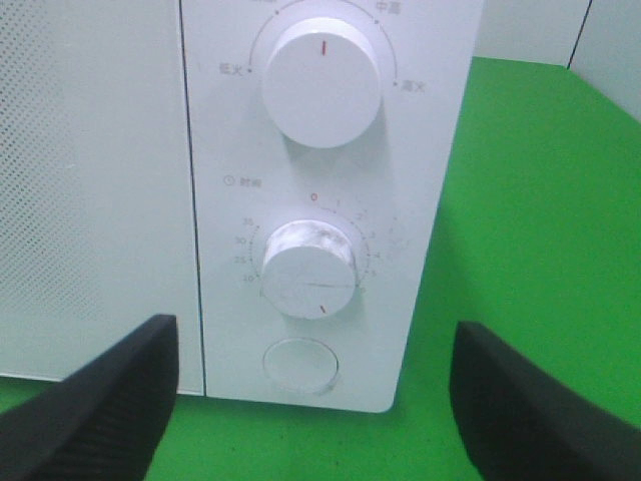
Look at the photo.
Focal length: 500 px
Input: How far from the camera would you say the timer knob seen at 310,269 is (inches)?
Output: Looks like 7.4 inches.
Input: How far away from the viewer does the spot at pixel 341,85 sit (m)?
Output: 0.152 meters from the camera.
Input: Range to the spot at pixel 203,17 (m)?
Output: About 0.159 meters from the camera.
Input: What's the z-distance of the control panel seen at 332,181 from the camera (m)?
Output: Maybe 0.186 meters.
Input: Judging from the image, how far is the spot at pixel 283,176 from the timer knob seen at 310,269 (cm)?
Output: Estimated: 3.6 centimeters.
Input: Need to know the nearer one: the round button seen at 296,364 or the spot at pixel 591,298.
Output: The round button seen at 296,364, I think.
